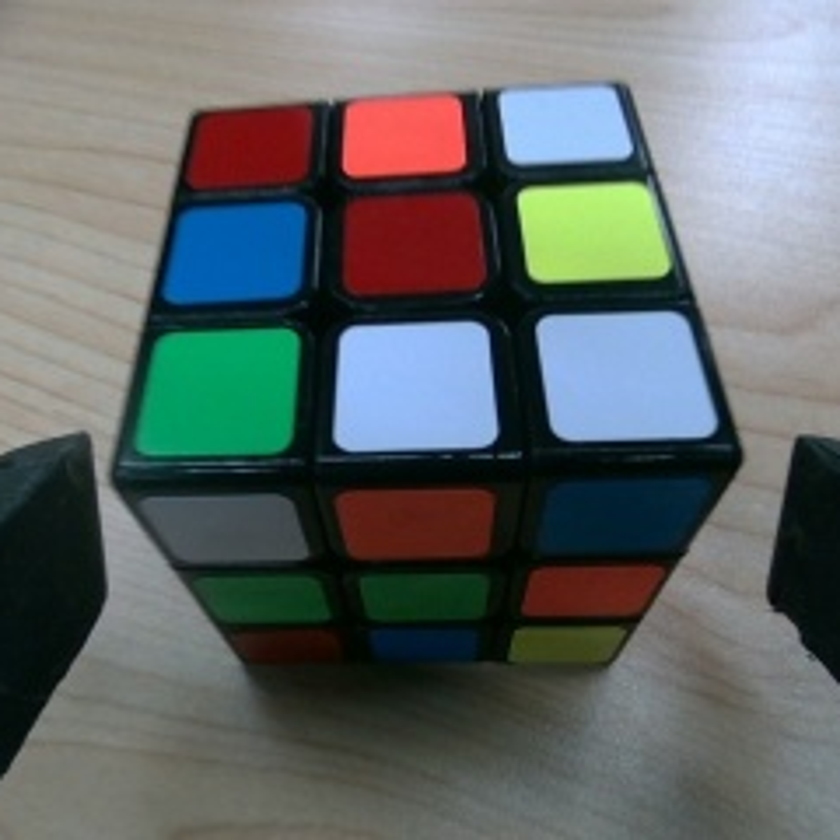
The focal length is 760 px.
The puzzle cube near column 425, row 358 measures 2.1 in across.
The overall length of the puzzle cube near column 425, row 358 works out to 3.0 in.
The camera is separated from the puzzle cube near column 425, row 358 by 2.8 in.
